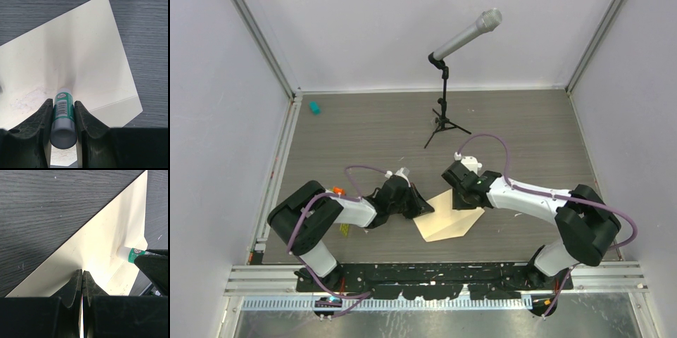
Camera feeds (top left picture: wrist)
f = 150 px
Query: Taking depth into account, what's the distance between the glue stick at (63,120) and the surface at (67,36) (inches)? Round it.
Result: 3 in
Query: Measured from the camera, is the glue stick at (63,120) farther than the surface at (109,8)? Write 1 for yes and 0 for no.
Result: 0
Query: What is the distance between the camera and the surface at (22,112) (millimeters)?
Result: 183 mm
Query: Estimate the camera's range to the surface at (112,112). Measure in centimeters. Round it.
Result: 18 cm
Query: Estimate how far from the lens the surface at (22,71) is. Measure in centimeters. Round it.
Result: 16 cm
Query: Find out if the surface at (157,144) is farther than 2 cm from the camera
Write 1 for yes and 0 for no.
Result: 1
